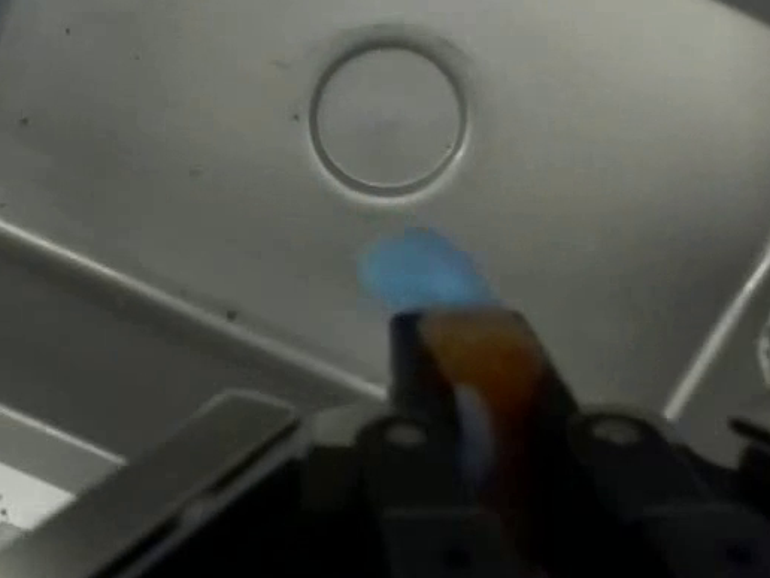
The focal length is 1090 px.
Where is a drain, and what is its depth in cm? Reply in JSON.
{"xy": [387, 103], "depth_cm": 28.1}
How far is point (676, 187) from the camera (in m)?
0.28
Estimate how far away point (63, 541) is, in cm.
10.3
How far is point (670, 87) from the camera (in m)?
0.27
